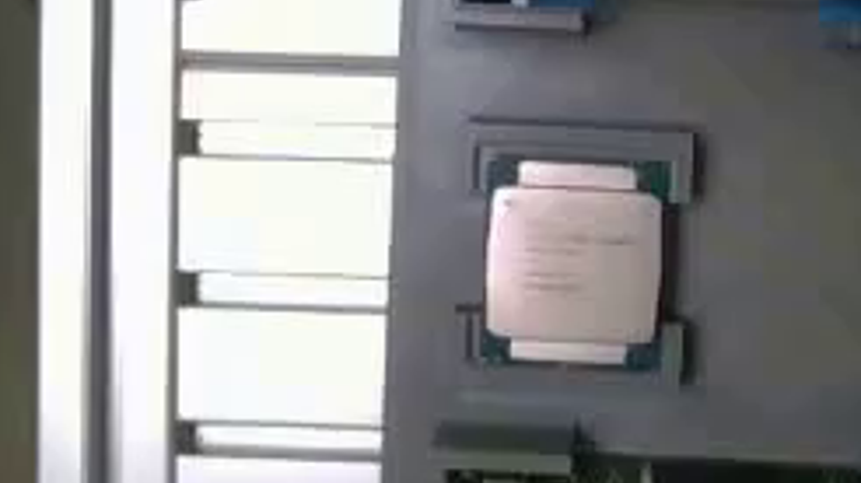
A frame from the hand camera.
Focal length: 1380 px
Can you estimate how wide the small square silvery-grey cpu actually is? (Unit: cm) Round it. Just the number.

4

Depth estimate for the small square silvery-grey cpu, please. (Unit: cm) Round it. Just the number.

34

